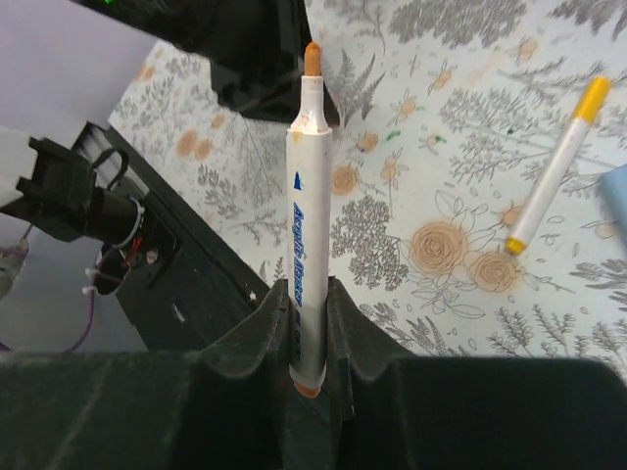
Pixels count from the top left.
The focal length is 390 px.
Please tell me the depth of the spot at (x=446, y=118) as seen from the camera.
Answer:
11.8 inches
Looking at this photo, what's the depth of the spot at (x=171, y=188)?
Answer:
19.1 inches
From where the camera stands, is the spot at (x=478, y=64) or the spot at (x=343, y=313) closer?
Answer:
The spot at (x=343, y=313)
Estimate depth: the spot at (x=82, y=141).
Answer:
27.1 inches
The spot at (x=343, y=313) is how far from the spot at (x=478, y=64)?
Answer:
10.9 inches
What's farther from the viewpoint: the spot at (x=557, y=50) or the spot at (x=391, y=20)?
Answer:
The spot at (x=391, y=20)
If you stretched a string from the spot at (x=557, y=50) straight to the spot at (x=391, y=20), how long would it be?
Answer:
6.2 inches
